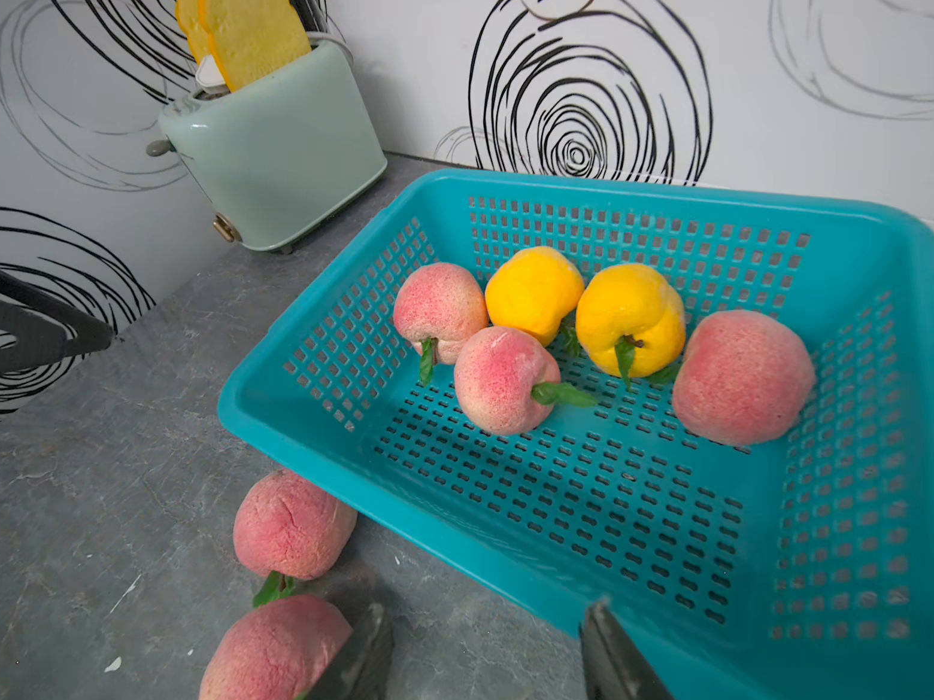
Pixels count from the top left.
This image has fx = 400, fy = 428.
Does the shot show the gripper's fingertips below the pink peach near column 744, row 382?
Yes.
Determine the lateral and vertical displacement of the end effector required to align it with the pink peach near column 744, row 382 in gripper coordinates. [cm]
The sideways and vertical offset from the gripper's axis to the pink peach near column 744, row 382 is 14.2 centimeters to the right and 2.5 centimeters down.
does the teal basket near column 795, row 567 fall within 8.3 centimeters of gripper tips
No.
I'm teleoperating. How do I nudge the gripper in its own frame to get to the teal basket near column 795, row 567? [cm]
The gripper should go 15.2 centimeters to the right, 8.9 centimeters down and 7.3 centimeters forward.
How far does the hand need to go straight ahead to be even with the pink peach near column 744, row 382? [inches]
It's 5.2 inches.
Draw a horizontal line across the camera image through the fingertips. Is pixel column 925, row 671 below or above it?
Pixel column 925, row 671 appears below the fingertips in the camera image.
